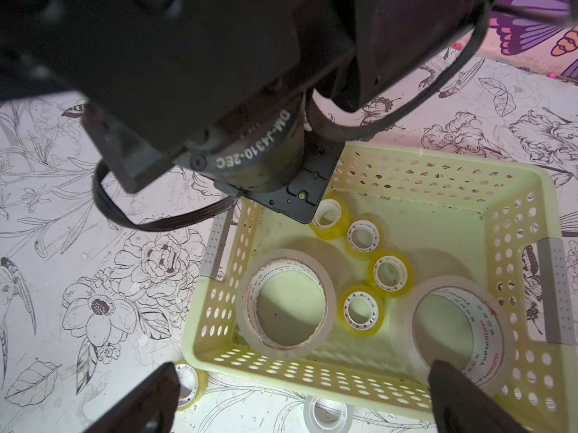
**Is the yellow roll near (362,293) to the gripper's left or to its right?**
Right

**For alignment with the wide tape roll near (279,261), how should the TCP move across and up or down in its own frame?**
28 mm to the left; 59 mm down

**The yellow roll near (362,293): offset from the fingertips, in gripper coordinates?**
60 mm to the right; 93 mm down; 160 mm forward

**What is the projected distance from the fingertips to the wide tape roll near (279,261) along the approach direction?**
About 164 mm

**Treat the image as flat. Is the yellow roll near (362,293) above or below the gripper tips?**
Above

